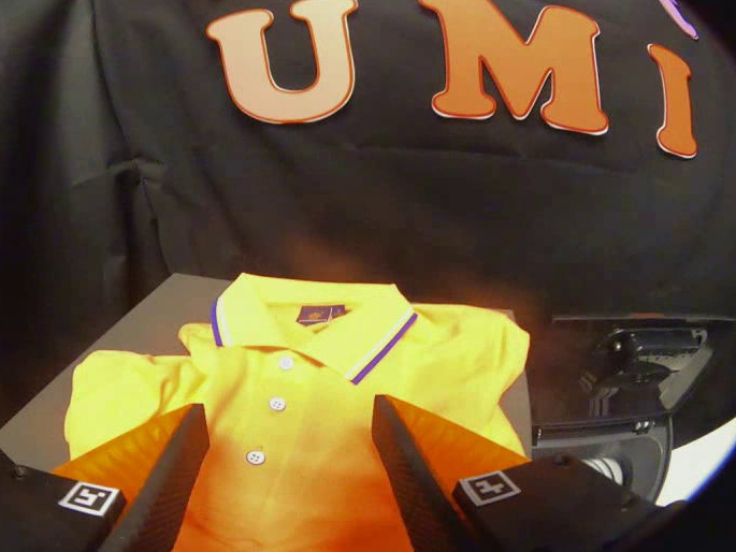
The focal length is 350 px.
(1) Depth of the point at (x=230, y=57) from the viewer?
Solution: about 642 mm
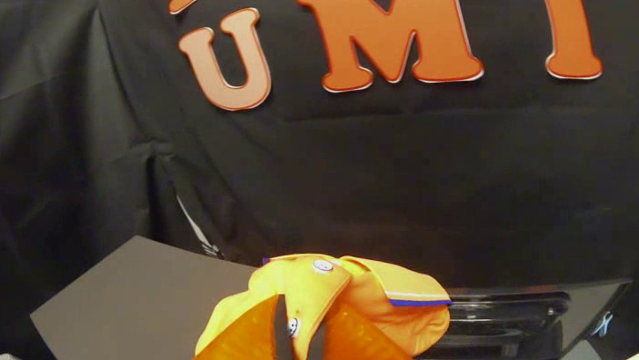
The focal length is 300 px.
(2) Depth of the point at (x=548, y=192) from the viewer?
Solution: about 572 mm
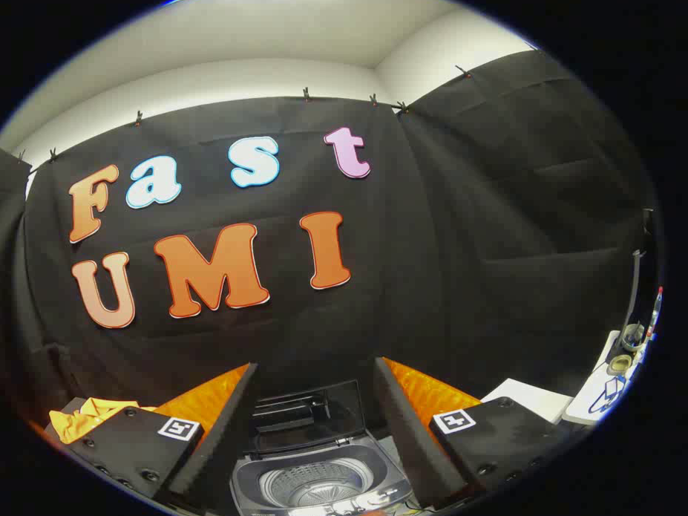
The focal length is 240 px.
(3) Depth of the point at (x=346, y=324) from the viewer?
Solution: about 996 mm
